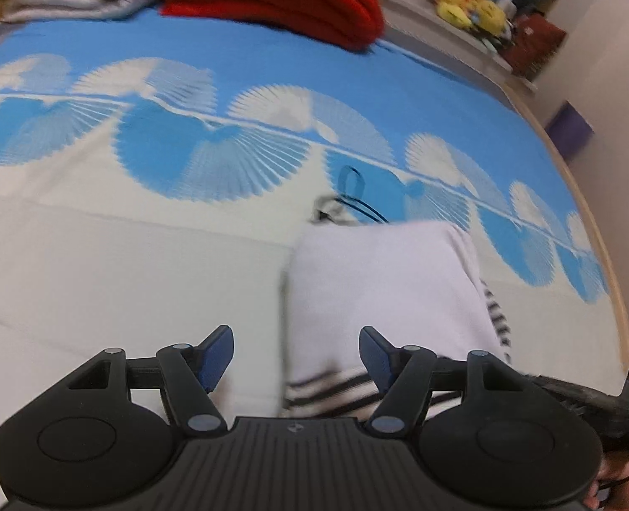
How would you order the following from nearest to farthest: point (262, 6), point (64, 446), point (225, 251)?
point (64, 446) → point (225, 251) → point (262, 6)

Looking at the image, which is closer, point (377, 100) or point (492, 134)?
point (377, 100)

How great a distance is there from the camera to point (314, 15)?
1.923ft

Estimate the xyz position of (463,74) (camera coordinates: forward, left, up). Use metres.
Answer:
(0.954, -0.581, 0.689)

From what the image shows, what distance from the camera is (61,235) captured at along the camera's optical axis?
0.810 feet

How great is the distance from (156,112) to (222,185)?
0.17m

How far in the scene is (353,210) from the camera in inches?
15.67

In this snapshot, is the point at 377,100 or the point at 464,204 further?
the point at 377,100

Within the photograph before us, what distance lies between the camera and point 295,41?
0.61m

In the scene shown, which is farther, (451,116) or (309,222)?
(451,116)

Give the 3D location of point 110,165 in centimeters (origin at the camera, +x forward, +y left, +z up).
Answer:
(30.5, 24.2, 10.9)

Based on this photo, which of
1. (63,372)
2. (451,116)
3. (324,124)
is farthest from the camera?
(451,116)

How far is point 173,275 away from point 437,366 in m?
0.26

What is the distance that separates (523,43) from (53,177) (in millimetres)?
1712

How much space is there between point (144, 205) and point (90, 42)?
49.4cm

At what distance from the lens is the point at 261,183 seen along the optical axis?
1.210 ft

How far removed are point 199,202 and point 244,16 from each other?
58.4cm

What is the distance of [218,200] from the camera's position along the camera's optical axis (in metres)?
0.34

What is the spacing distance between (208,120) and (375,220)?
10.60 inches

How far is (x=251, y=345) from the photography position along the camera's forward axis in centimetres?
27.2

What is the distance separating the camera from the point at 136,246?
27.6 cm

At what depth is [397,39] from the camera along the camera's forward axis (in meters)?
0.87

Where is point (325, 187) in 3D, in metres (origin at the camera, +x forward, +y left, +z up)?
(0.402, -0.015, 0.088)
